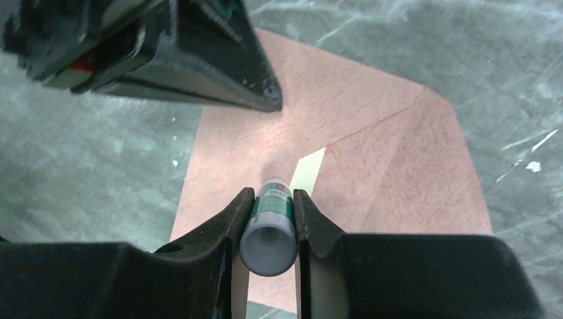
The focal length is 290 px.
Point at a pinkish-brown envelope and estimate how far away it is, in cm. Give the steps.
Position in the image: (398, 184)
Edge pixels: (197, 134), (460, 130)
Apparent size = √((460 - 197)² + (134 - 130)²) = 263 px
Real size ≈ 14.8 cm
Depth = focal length · real size / apparent size = 290 · 14.8 / 263 = 16.3 cm
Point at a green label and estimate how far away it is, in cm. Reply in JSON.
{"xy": [274, 202], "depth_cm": 12.5}
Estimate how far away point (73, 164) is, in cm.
17.2
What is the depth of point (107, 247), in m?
0.033
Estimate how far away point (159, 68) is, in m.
0.082
